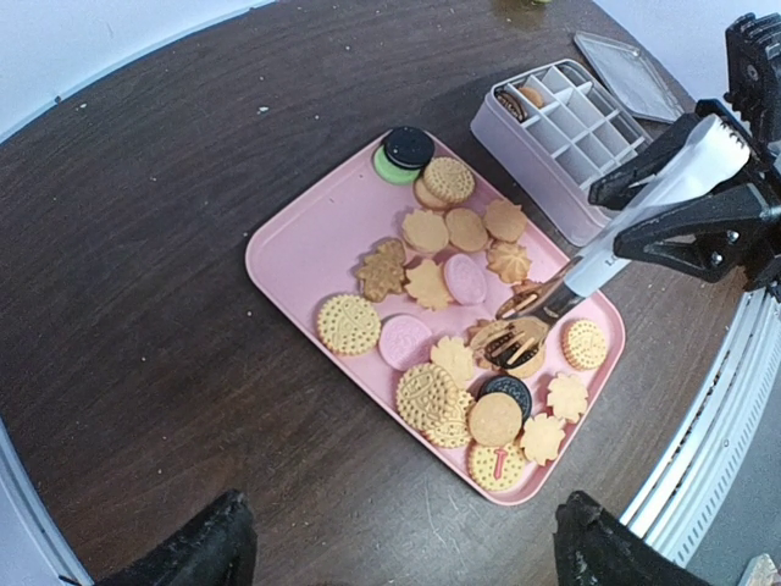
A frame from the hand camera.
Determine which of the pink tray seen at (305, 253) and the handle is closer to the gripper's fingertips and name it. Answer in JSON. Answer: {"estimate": "handle"}
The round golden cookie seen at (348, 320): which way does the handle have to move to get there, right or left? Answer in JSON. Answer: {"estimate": "left"}
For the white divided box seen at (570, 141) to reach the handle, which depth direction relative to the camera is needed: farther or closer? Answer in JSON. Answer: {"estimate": "closer"}
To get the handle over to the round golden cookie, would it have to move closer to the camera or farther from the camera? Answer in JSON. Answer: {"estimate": "farther"}
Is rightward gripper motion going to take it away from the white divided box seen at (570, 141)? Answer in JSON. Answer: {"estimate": false}
